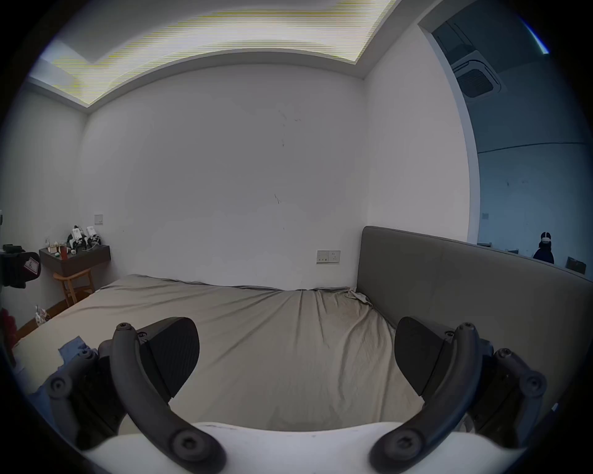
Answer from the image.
Which sits in front relative to the camera, the spot at column 192, row 172 or the spot at column 199, row 321? Answer: The spot at column 199, row 321
quick q: the spot at column 244, row 214 under 700 millimetres from the cam? Answer: Nope
Camera-to-spot at column 257, row 264 range? Answer: Approximately 1228 millimetres
Can you tell how far the spot at column 270, row 111 is from the camera? Answer: Approximately 1081 millimetres
Compute the depth of the spot at column 148, row 189 in camera coordinates. Answer: Approximately 1033 millimetres
